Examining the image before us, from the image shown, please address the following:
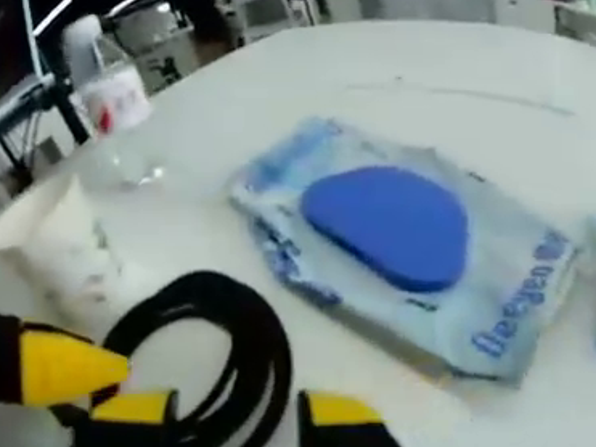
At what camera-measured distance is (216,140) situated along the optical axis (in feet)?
1.146

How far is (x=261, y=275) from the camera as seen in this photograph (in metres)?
0.184

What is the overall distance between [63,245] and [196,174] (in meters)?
0.171

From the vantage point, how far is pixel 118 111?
254 mm

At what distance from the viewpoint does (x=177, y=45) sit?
362.5 centimetres

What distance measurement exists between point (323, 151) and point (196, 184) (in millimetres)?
116

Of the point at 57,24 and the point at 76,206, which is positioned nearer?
the point at 76,206

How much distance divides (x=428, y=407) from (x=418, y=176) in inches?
5.39

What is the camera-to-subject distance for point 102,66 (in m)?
0.233

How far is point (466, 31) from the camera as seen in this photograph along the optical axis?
61.0 centimetres

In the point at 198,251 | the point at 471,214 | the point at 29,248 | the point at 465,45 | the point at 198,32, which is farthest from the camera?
the point at 198,32

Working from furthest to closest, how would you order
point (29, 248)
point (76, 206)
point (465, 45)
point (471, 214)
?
point (465, 45) > point (471, 214) > point (76, 206) > point (29, 248)

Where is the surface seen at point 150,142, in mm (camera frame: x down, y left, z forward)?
(-112, 194, 410)

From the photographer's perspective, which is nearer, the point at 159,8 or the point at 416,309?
the point at 416,309

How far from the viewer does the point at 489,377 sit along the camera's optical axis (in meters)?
0.099

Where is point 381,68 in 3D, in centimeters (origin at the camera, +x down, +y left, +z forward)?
(-22.1, -12.8, 43.9)

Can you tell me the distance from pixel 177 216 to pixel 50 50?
235.32 inches

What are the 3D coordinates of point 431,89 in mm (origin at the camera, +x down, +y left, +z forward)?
(-155, -161, 351)

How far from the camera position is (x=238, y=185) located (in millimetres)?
237

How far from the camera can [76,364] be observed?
92 millimetres

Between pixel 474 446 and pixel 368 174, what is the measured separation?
0.544ft

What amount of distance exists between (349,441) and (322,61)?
1.857 ft

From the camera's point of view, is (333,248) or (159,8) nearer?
(333,248)
